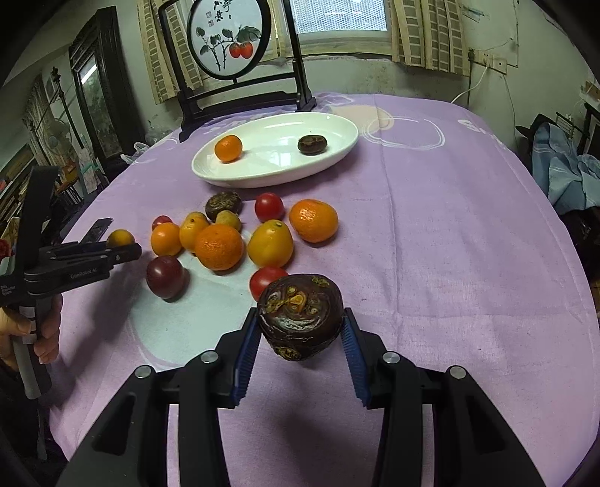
Can you measure the spot at (318, 212) to the spot at (417, 84), in centimeters? Roughly is fine. Answer: 107
Work out how far the spot at (237, 437) is from the spot at (477, 168). [centimeters] Roughly is fine. Answer: 40
Which is closer to the camera if you compare the spot at (386, 245) and the spot at (477, 168)? Answer: spot at (386, 245)
Now find how far the spot at (471, 136) is from the spot at (386, 245). [centimeters] Roughly is fine. Answer: 35
I'd like the distance from the camera to the spot at (471, 136). [centimeters] Roughly is fine. Answer: 30
